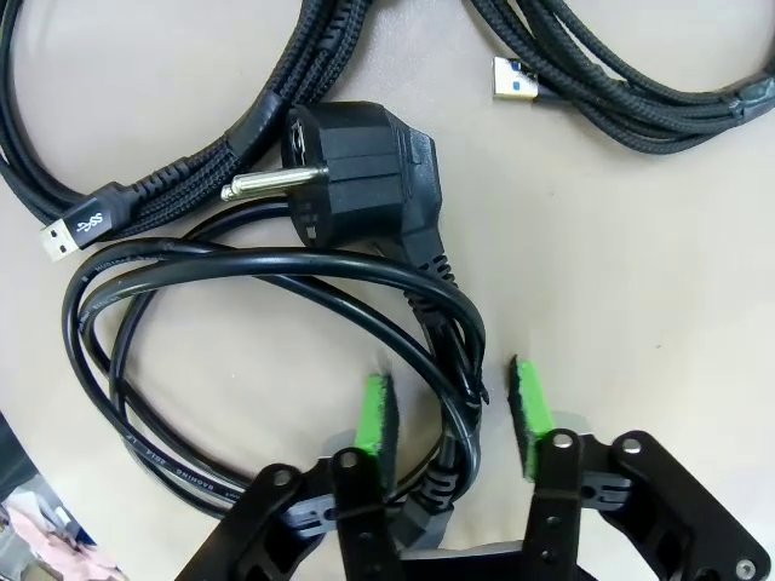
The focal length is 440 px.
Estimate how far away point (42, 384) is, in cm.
16.9
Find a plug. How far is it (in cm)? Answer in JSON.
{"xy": [359, 180], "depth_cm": 9.8}
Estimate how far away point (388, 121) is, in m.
0.098
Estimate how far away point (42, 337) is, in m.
0.158
